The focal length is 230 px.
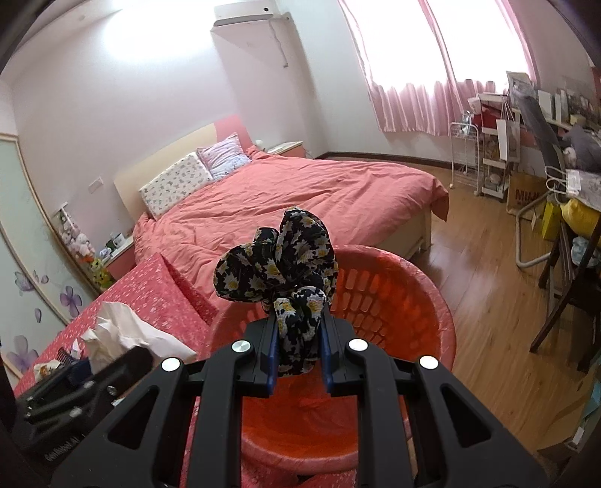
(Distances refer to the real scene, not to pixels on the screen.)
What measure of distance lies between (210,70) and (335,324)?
2767 millimetres

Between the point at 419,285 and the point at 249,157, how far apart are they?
2268 mm

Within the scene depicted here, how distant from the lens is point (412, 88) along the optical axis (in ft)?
5.195

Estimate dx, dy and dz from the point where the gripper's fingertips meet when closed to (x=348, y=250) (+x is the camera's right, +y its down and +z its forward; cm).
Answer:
(5.8, -3.0, 16.0)

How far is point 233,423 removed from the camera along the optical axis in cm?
4.3

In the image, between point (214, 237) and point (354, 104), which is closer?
point (214, 237)

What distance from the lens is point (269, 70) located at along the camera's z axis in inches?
86.47

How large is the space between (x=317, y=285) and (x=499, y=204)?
184.9 centimetres

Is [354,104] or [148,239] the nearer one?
[148,239]

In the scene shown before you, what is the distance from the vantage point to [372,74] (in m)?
1.803

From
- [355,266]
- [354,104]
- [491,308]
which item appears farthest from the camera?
[354,104]

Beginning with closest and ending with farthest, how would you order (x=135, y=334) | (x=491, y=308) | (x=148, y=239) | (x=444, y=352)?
(x=135, y=334) → (x=444, y=352) → (x=491, y=308) → (x=148, y=239)

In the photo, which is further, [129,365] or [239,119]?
[239,119]

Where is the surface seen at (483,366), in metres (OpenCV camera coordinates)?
(0.675, 0.449, 0.572)

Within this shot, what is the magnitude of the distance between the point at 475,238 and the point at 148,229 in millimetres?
2279

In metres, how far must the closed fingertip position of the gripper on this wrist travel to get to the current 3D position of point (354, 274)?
0.196

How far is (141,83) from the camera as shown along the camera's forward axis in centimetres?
145.1

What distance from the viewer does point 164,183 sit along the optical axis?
1.786 m

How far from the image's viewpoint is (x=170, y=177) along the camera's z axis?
181.4cm

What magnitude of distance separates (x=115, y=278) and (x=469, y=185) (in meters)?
3.196

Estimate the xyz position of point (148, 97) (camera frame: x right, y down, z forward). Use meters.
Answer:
(-1.505, -1.460, 1.563)

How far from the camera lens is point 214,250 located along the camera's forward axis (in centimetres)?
94.9

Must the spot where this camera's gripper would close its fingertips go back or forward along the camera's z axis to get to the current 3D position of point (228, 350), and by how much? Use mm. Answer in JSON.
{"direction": "back", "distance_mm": 61}

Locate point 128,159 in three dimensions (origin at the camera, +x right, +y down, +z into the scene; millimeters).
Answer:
(-1672, -829, 1670)

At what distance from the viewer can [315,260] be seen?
109 millimetres

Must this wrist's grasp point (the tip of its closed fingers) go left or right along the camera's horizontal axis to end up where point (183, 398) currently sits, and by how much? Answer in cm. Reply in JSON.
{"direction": "left", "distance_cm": 3.7}

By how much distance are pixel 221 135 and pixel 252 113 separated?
503 millimetres
